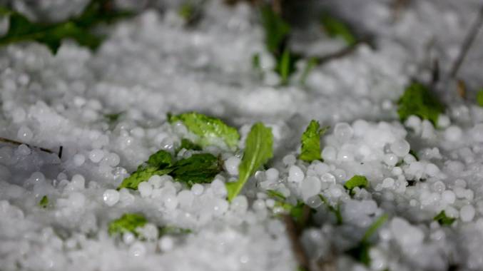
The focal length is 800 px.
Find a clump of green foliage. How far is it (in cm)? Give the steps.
Position in the image: (175, 169)
Opposite edges: (122, 181), (221, 165)
Apparent size = √((221 − 122)² + (181 − 165)²) = 100 px
Physical size ≈ 4.6 cm
Depth = focal length × physical size ÷ apparent size = 800 × 4.6 ÷ 100 = 36.8 cm
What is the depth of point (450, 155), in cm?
38.9
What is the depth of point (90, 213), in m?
0.35
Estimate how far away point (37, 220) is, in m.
0.34
